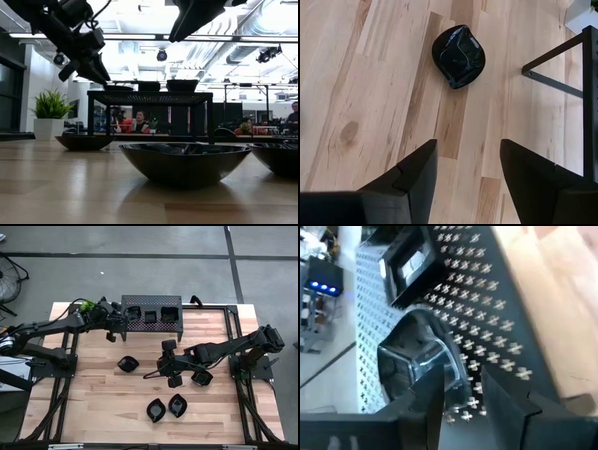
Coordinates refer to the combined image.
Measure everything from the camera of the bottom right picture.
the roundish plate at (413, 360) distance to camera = 5 in.
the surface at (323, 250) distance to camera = 143 in.
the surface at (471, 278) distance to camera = 6 in.
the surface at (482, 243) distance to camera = 6 in.
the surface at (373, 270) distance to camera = 11 in.
